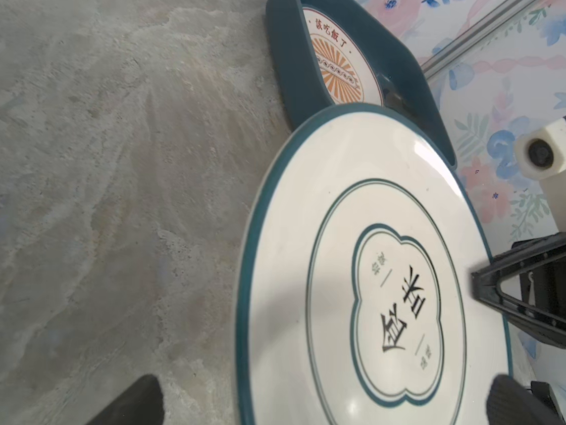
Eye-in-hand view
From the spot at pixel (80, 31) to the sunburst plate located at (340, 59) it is 32.8 cm.
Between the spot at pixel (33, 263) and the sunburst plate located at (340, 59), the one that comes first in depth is the spot at pixel (33, 263).
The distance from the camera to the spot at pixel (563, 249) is 18.8 cm.
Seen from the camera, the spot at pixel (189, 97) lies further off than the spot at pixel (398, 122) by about 14.0 cm.
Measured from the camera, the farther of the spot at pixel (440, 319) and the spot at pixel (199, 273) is the spot at pixel (199, 273).
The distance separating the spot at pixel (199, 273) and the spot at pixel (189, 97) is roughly 15.1 cm.
